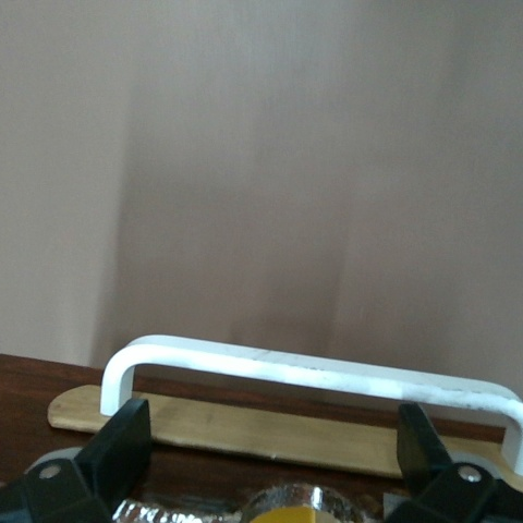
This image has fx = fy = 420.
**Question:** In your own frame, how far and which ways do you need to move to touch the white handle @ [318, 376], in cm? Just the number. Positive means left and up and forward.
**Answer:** -1.7, 2.2, -0.6

